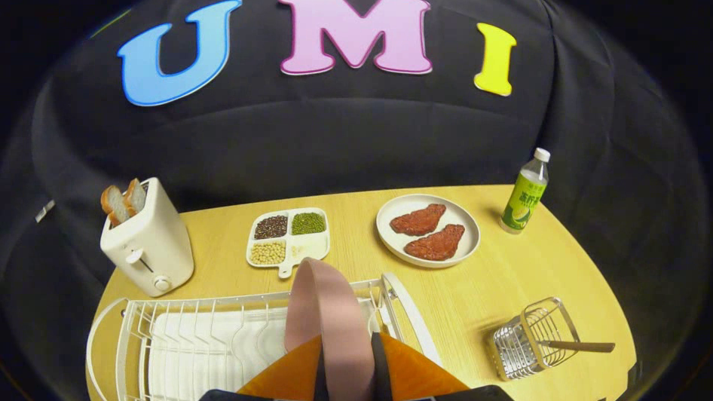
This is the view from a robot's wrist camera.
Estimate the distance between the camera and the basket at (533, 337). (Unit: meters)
0.176
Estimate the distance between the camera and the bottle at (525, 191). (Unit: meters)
0.395
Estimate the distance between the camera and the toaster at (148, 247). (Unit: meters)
0.273
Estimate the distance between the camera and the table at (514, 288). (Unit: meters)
0.333
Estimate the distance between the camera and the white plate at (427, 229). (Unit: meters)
0.445
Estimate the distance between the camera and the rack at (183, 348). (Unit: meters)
0.236
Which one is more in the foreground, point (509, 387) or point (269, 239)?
point (509, 387)
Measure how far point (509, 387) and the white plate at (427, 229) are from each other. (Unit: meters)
0.345
